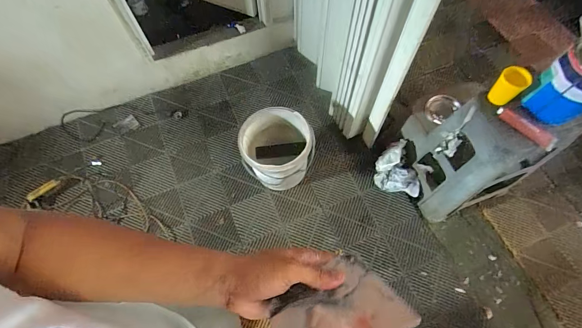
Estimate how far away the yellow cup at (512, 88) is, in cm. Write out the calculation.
Edge pixels: (487, 99), (527, 69)
Actual size ≈ 15.3 cm
Apparent size = √((527 − 487)² + (99 − 69)²) = 50 px
Focal length ≈ 310 px
Depth = focal length × actual size ÷ apparent size = 310 × 15.3 ÷ 50 = 94.9 cm
